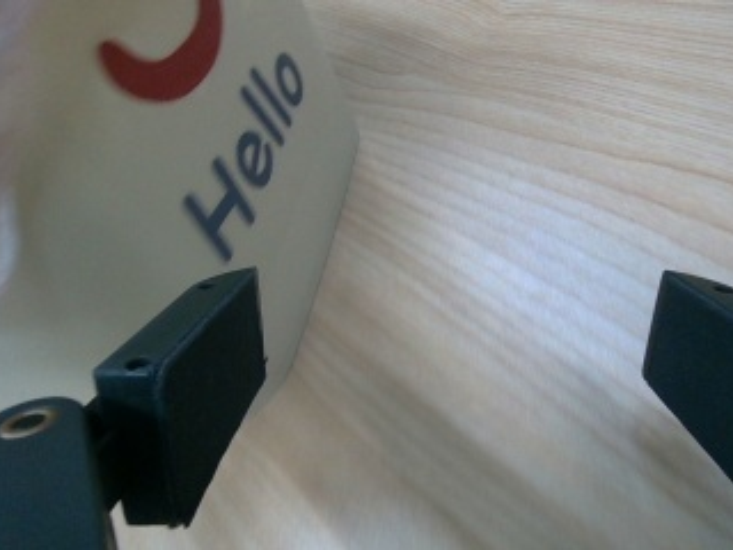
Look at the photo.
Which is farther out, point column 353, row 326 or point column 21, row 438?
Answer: point column 353, row 326
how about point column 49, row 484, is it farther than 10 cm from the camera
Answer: no
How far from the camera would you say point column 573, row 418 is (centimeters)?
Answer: 11.3 cm
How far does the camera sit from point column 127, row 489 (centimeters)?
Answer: 6.9 cm
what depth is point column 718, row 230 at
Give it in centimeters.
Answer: 12.4 cm
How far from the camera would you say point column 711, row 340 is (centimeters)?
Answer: 7.4 cm
